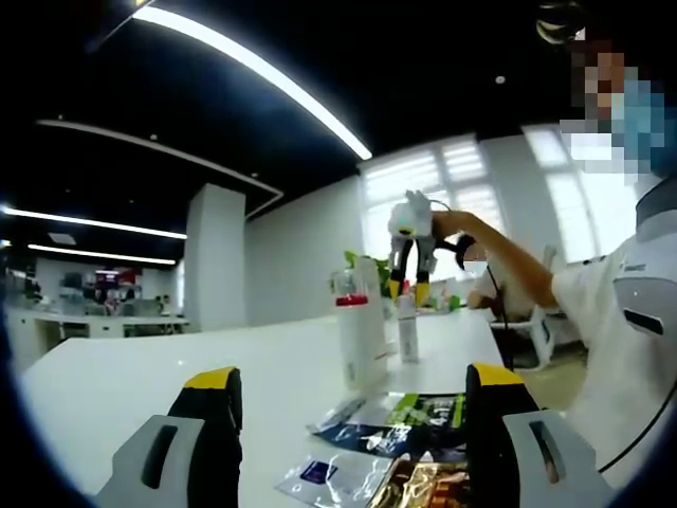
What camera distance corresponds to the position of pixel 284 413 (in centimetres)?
21.0

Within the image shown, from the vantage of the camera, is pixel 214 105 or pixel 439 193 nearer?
pixel 214 105

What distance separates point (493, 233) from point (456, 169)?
97.93 inches

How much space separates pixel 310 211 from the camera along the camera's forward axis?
330.0 centimetres

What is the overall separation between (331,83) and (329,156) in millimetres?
1254

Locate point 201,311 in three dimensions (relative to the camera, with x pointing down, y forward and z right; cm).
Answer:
(53.7, 226.3, -180.0)

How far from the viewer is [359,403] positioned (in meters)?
0.226

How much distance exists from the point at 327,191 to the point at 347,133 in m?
1.180

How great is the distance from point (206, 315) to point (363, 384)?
2733 mm

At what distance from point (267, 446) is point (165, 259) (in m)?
6.506

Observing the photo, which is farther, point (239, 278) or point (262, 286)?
point (262, 286)

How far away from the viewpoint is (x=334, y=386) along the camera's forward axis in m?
0.293

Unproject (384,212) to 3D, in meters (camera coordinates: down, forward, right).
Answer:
(-0.702, 2.774, 0.444)

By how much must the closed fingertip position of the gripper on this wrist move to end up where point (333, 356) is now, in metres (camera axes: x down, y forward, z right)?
(0.147, 0.350, -0.033)

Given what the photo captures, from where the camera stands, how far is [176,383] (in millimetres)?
251

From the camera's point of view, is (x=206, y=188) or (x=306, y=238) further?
(x=306, y=238)

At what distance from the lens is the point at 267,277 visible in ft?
11.863

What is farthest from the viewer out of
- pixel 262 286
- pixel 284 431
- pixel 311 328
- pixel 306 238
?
pixel 262 286

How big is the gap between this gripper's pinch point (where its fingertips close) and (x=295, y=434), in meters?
0.125

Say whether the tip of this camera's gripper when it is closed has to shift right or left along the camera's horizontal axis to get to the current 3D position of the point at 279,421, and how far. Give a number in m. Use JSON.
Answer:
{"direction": "left", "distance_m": 0.072}

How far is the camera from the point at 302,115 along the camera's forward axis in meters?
2.108

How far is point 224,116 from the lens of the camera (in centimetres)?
179.6

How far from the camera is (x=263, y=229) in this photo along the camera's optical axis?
12.520 ft

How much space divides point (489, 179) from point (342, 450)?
2.862m

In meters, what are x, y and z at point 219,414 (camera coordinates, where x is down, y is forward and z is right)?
(0.054, 0.059, -0.048)

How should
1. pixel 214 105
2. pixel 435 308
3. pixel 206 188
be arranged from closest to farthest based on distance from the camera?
1. pixel 435 308
2. pixel 214 105
3. pixel 206 188

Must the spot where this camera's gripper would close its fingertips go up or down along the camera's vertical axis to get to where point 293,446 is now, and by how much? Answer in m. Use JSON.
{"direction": "down", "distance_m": 0.105}
